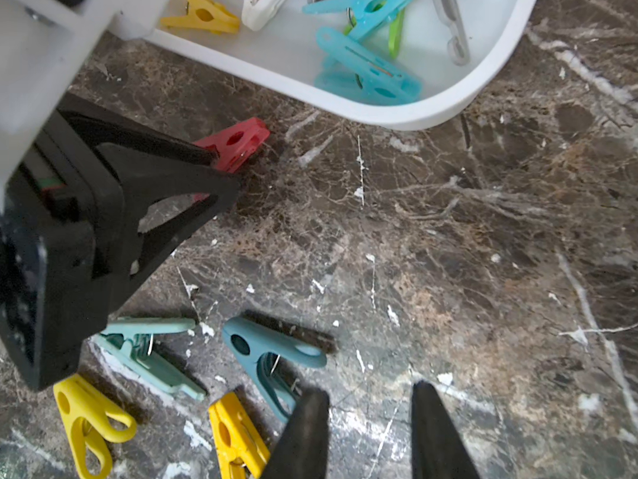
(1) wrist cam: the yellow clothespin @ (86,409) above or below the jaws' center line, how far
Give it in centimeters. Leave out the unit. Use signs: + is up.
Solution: -11.6
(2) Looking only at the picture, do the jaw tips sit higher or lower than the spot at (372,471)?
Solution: higher
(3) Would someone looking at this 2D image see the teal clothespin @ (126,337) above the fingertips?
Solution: yes
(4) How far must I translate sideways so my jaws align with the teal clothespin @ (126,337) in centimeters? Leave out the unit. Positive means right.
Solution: -13.4
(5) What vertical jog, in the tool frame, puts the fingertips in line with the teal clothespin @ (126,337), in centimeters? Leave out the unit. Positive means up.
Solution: -8.2
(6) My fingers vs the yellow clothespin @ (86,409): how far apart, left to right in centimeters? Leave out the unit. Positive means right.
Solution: -15.7
